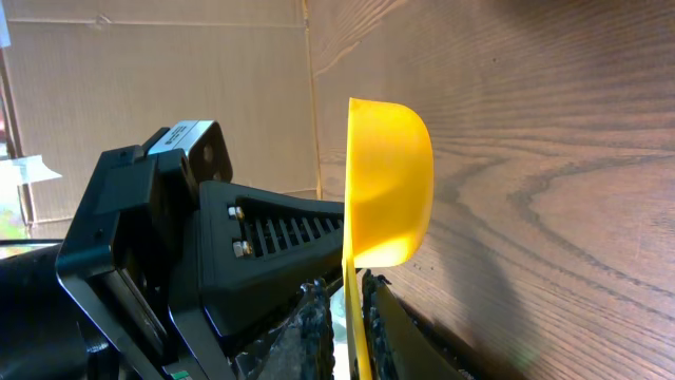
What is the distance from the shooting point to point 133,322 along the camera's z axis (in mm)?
94

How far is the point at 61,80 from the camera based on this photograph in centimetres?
65.6

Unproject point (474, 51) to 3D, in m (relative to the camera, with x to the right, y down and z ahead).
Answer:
(0.122, -0.119, 0.295)

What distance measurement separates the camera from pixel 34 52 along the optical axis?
64.0 cm

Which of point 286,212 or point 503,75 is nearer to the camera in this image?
point 286,212

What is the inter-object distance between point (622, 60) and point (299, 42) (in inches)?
27.73

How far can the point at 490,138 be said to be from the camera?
0.945 ft

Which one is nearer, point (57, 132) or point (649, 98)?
point (649, 98)

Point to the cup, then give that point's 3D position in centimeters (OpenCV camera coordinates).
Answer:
(390, 181), at (1.7, -0.2, 10.4)

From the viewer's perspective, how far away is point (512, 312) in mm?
286

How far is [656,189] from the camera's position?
179mm

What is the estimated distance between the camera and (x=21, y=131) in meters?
0.646

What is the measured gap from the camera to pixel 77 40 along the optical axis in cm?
65.9

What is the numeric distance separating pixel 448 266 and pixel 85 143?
2.342 feet

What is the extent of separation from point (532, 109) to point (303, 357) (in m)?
0.252

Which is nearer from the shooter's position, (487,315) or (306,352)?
(306,352)

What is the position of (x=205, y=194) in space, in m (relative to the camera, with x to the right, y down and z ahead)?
(-0.051, 0.003, 0.136)

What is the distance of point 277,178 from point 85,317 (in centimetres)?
70.2
